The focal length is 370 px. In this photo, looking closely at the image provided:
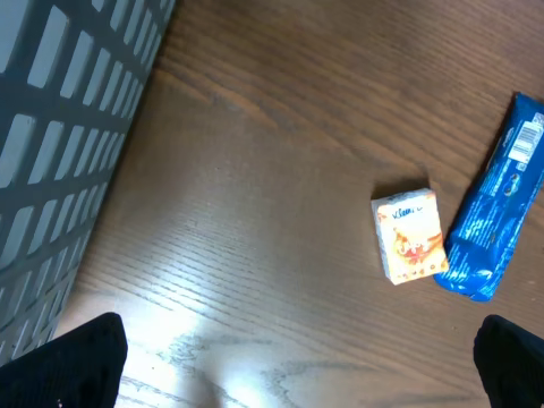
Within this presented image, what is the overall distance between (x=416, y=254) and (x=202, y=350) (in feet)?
0.69

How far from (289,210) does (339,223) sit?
0.156 ft

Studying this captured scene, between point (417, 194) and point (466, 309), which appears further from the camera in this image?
point (466, 309)

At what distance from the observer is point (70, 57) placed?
5.58 inches

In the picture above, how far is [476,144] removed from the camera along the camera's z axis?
333 mm

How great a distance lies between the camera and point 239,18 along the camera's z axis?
1.019 feet

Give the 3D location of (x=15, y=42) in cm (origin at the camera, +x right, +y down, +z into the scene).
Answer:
(-7.2, -4.6, 10.9)

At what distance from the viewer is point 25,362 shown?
0.07 m

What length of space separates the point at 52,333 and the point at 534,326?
43.9cm

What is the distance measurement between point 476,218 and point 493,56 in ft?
0.50

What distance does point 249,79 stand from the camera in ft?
1.04

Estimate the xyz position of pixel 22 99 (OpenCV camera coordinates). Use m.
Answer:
(-0.079, -0.033, 0.122)

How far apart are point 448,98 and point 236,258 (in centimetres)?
24.3

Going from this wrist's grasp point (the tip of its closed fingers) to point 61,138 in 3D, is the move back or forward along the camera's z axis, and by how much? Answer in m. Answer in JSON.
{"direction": "forward", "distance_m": 0.065}

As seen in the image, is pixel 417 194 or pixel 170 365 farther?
pixel 170 365

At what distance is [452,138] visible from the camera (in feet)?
1.09

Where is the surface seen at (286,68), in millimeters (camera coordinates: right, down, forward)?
(13, -117, 316)

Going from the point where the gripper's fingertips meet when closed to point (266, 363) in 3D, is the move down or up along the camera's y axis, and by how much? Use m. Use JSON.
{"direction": "down", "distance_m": 0.114}

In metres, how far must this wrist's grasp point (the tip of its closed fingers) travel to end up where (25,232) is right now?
0.13

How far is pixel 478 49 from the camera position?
1.063 ft

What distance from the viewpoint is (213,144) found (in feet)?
1.05

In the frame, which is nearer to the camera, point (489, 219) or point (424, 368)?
point (489, 219)

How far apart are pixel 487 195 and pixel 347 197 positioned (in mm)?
126

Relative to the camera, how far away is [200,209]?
324 millimetres

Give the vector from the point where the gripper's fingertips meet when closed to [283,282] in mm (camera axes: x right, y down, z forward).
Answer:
(5, 38, 240)
